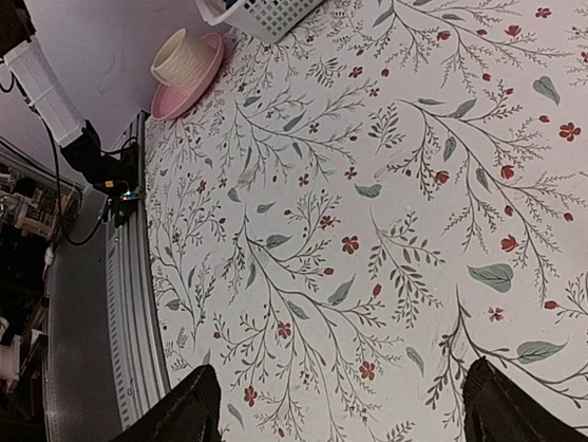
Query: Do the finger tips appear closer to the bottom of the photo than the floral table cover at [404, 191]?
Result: yes
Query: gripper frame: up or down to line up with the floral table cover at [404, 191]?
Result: down
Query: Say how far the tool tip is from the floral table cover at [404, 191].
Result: approx. 21.5 centimeters
